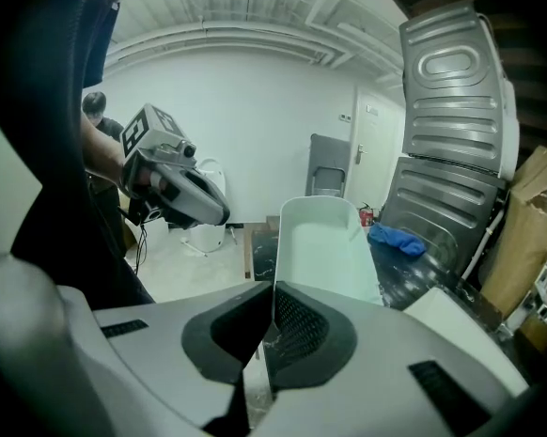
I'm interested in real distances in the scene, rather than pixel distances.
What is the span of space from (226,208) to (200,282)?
4.375 ft

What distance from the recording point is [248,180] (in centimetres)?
186.0

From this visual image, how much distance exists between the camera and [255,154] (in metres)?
1.739

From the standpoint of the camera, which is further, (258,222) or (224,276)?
(258,222)

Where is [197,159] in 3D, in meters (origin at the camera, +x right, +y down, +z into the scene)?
(-0.973, -0.748, 1.612)

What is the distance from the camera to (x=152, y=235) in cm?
146.7

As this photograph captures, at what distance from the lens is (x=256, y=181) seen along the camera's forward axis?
1.886m

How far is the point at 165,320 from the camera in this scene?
47 millimetres

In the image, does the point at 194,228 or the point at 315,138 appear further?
the point at 315,138

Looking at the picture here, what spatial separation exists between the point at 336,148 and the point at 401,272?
197.6 cm

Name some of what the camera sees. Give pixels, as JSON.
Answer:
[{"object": "soap dish", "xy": [324, 244]}]

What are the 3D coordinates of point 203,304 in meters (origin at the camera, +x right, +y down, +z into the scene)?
(-0.039, 0.048, 0.069)

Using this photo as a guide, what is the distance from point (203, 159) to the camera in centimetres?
162.9

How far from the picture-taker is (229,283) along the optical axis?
1239 millimetres

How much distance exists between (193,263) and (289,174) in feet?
5.390

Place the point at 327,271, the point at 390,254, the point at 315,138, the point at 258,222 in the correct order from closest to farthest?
the point at 327,271 < the point at 390,254 < the point at 315,138 < the point at 258,222

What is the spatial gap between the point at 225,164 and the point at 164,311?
1908mm

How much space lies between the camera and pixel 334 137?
6.002 feet
